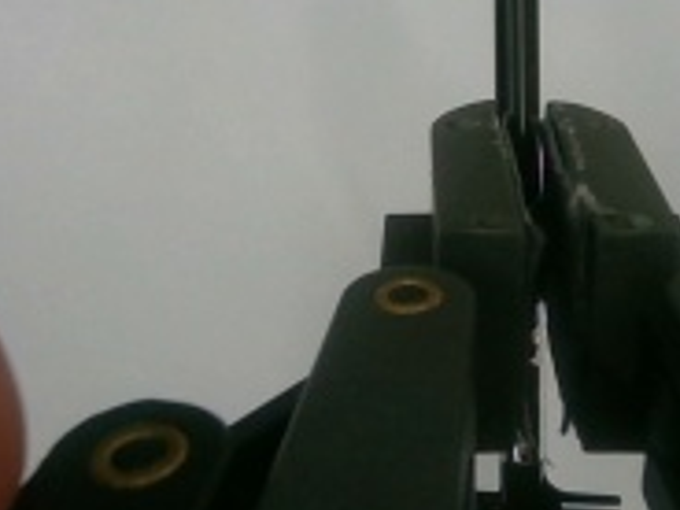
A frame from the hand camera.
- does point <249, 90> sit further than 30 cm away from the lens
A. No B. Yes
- A. No
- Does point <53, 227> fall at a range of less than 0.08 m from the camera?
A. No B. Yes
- A. No
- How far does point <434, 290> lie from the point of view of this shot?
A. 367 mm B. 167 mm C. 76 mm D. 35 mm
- C. 76 mm
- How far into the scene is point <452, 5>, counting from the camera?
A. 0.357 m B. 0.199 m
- B. 0.199 m
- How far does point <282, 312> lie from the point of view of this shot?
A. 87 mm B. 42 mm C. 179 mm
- C. 179 mm
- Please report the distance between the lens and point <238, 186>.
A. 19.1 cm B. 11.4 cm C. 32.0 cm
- A. 19.1 cm
